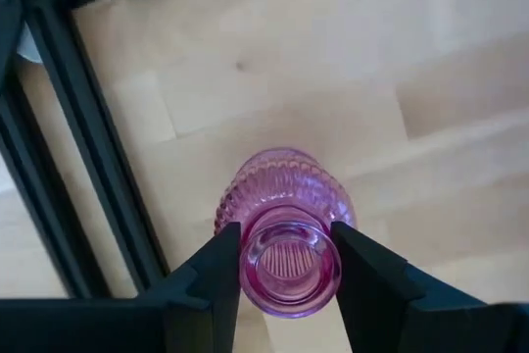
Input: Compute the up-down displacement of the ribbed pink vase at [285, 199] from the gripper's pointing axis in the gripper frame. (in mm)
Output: up: 12
